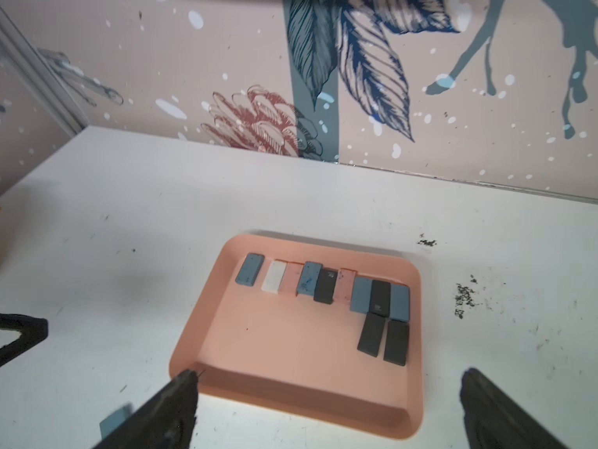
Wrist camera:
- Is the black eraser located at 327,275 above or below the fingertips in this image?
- Above
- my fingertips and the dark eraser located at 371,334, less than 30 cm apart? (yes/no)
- Yes
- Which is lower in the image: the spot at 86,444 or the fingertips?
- The spot at 86,444
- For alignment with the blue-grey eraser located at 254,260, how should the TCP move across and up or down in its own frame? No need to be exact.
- 11 cm to the left and 12 cm down
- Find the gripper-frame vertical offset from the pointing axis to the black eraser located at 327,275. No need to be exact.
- 13 cm down
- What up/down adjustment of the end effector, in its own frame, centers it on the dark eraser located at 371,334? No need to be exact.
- 16 cm down
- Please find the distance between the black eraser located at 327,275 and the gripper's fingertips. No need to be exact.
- 28 cm
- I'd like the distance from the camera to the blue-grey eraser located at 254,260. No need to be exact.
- 39 cm
